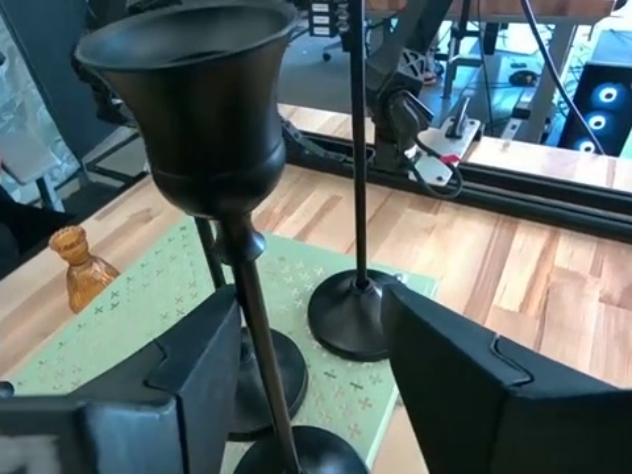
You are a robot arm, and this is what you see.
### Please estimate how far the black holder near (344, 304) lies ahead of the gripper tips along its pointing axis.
12.8 cm

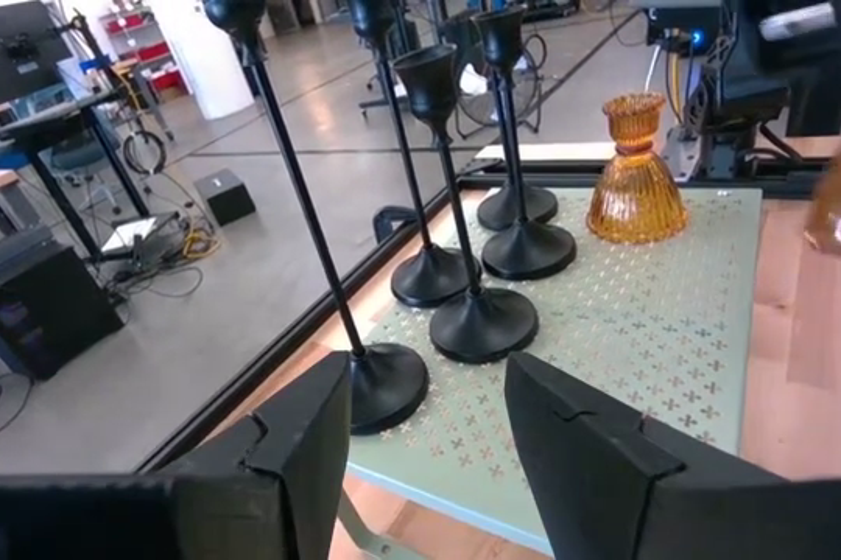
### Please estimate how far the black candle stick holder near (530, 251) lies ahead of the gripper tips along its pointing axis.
24.8 cm

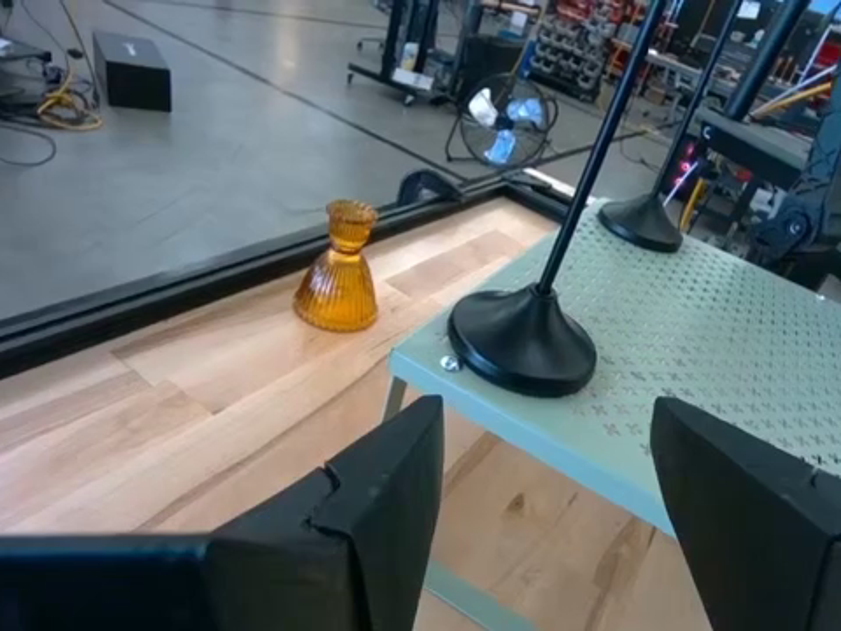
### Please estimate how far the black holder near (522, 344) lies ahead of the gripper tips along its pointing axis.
13.8 cm

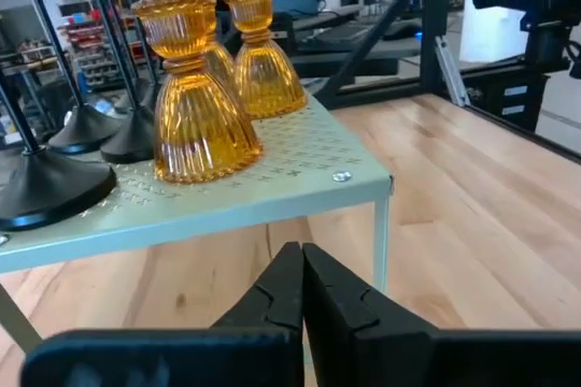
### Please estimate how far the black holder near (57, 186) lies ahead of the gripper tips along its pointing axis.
7.6 cm

